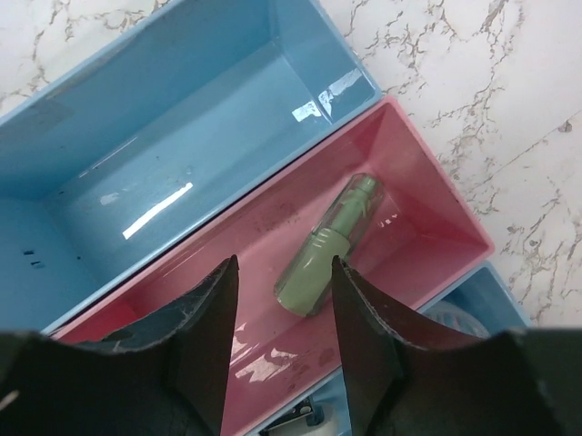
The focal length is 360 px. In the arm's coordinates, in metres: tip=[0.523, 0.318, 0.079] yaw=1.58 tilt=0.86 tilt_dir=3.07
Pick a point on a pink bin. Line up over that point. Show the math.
Pink bin: at (423, 241)
Spot straight below the gripper: (277, 255)
Offset right in the picture ≈ 0.077 m
Offset up in the picture ≈ 0.008 m
Picture right, in the arm's axes = (cos(yaw), sin(yaw)) = (cos(1.58), sin(1.58)) = (-0.009, 1.000)
Picture up, in the arm's axes = (-sin(yaw), cos(yaw)) = (-1.000, -0.009)
Move = offset right × picture right + offset up × picture up = 0.077 × (-0.009, 1.000) + 0.008 × (-1.000, -0.009) = (-0.009, 0.077) m
New position = tip + move = (0.523, 0.318) + (-0.009, 0.077) = (0.514, 0.395) m
Distance to move = √((-0.009)² + 0.077²) = 0.078 m
Lined up to begin with (within 0.02 m)? 0.078 ≥ 0.02, so no
